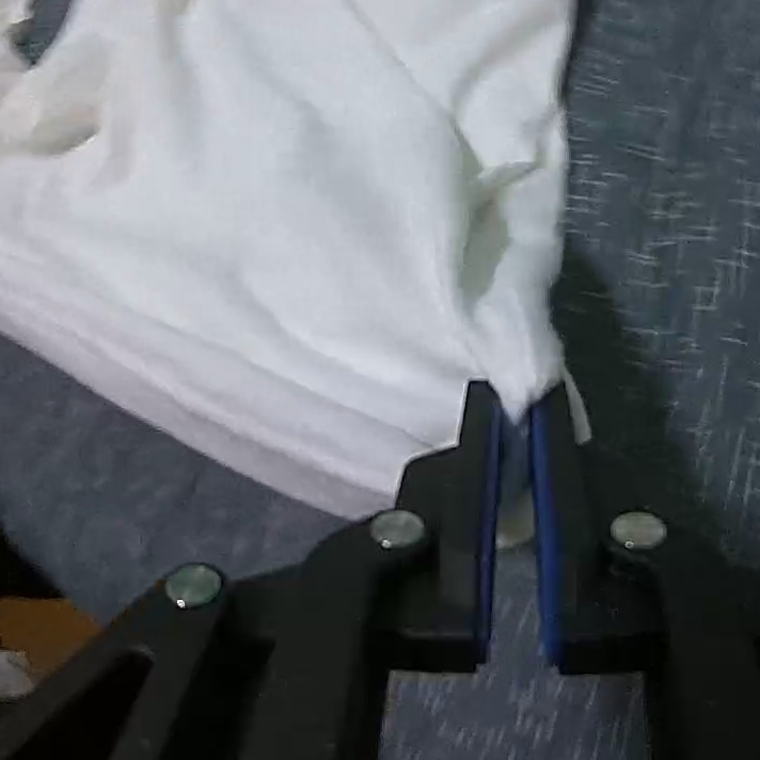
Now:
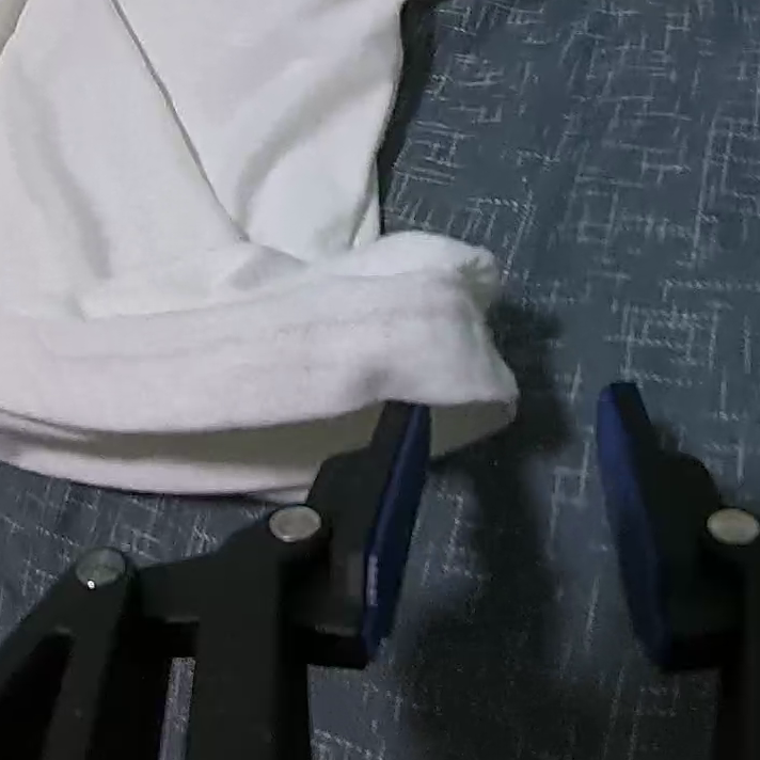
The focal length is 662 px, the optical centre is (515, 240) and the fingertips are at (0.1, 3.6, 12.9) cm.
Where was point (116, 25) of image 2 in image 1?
out of view
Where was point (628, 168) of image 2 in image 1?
[743, 86]
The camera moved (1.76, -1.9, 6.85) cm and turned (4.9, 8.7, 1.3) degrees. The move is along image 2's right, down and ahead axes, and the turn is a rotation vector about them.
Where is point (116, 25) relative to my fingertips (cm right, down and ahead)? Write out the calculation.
Same point in image 1: out of view, so can't triangulate
Depth by eye ~ 23.6 cm
Right of the camera ~ -17.2 cm
Down from the camera ~ -9.3 cm
Offset = (right, down, depth) - fingertips = (-17.2, -9.3, 23.6) - (0.1, 3.6, 12.9) = (-17.3, -12.9, 10.7) cm
Between the fingers? no
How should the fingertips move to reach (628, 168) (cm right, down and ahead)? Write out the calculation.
Same point in image 1: (743, 86)
Lens distortion: too large to triangulate
Depth by eye ~ 17.9 cm
Right of the camera = (x - centre x) * depth / focal length = (628 - 515) * 17.9 / 662 = 3.1 cm
Down from the camera = (y - centre y) * depth / focal length = (168 - 240) * 17.9 / 662 = -1.9 cm
Offset = (right, down, depth) - fingertips = (3.1, -1.9, 17.9) - (0.1, 3.6, 12.9) = (3.0, -5.5, 5.0) cm
Between the fingers? no
